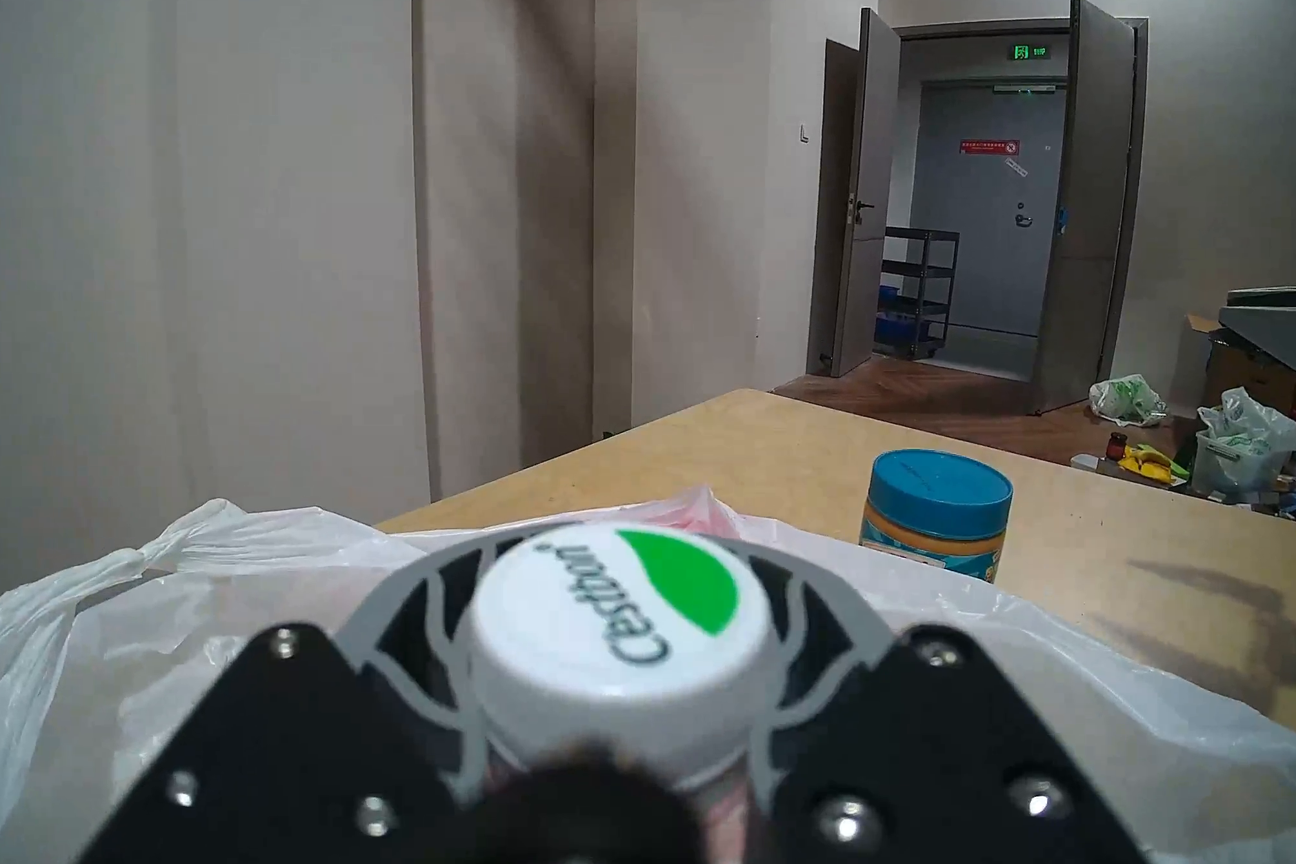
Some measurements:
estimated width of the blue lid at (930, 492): 7.1 cm
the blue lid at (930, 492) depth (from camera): 31.1 cm
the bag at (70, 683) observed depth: 16.9 cm
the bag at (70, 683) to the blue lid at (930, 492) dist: 37.1 cm
